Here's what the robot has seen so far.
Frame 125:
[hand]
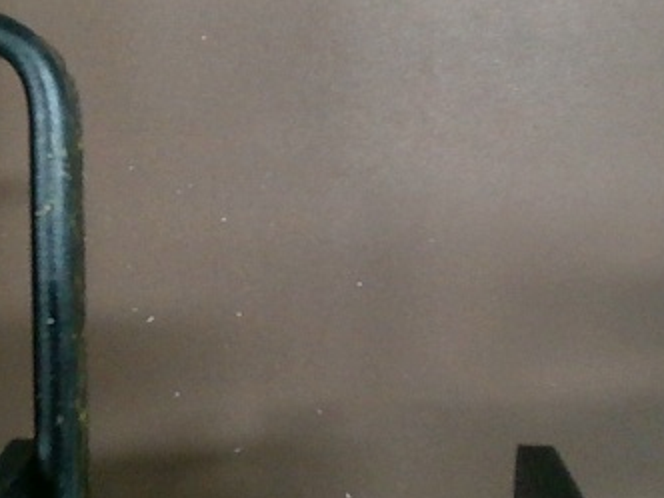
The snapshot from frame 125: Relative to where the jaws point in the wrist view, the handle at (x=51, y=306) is 0.05 m up.
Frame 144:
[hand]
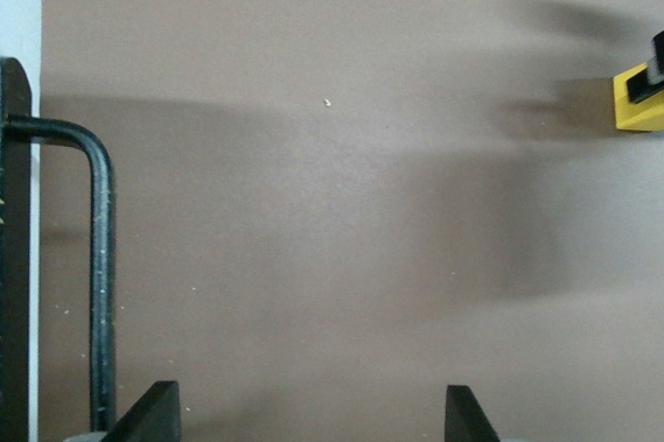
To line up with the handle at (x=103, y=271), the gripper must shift left.
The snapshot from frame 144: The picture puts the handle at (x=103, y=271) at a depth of 0.16 m.
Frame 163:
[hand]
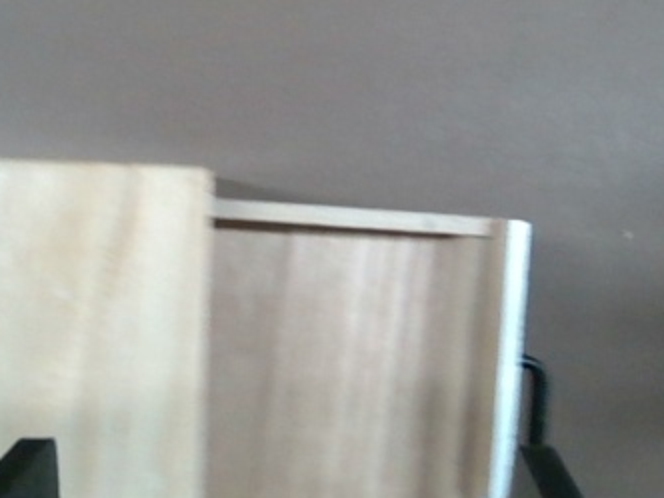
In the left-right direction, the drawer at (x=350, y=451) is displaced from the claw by 0.02 m to the right.
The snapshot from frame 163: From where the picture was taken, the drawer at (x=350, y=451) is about 0.45 m away.
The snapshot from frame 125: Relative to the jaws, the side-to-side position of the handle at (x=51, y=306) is 0.04 m to the left.
